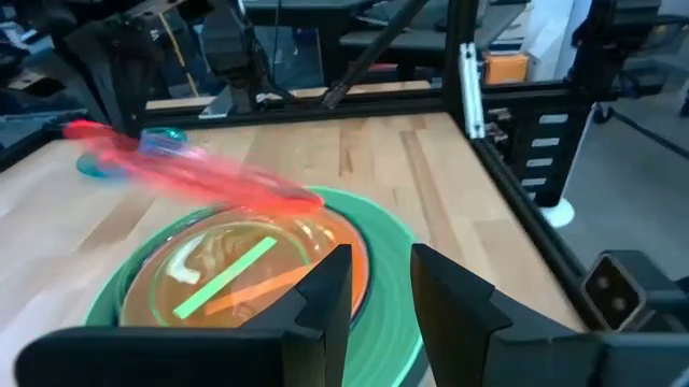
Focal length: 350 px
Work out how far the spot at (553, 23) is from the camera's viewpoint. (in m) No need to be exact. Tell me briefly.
About 2.64 meters.
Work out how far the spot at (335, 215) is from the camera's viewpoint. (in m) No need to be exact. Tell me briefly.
About 0.31 meters.
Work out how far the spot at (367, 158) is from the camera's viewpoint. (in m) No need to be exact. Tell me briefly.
About 0.49 meters.
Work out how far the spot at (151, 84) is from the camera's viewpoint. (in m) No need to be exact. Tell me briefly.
About 0.26 meters.
